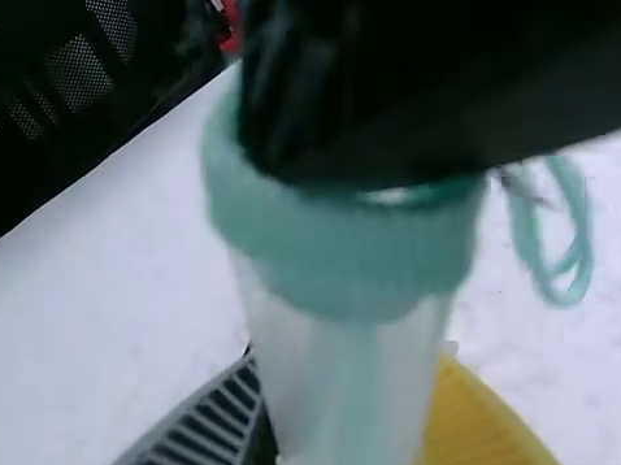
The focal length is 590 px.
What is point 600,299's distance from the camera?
0.892ft

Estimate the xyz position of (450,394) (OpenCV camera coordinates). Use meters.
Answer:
(0.027, 0.032, 0.114)

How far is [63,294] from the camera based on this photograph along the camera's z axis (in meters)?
0.408

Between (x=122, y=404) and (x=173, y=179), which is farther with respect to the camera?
(x=173, y=179)

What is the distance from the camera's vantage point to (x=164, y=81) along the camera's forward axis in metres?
0.629

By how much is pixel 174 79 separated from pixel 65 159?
0.461ft

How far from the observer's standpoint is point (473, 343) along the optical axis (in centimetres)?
27.8

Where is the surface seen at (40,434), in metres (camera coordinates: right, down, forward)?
(-0.147, 0.111, 0.328)

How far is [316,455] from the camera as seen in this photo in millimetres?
105

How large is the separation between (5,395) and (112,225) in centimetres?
13.9

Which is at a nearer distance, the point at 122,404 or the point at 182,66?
the point at 122,404

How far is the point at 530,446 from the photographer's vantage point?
94mm

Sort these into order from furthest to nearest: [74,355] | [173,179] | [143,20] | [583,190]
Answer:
[143,20] > [173,179] > [74,355] > [583,190]

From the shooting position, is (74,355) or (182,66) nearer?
(74,355)

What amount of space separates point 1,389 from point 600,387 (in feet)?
1.091

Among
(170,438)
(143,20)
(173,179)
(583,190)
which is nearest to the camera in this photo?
(170,438)

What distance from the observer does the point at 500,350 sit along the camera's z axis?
0.271 meters

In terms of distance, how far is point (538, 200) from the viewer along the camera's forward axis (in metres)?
0.316

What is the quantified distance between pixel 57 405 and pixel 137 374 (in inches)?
1.93

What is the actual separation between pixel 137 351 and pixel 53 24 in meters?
0.322

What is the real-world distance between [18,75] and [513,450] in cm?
54.5

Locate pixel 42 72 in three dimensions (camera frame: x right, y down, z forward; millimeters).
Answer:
(-238, -142, 536)

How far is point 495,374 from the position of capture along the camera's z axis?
0.864 feet
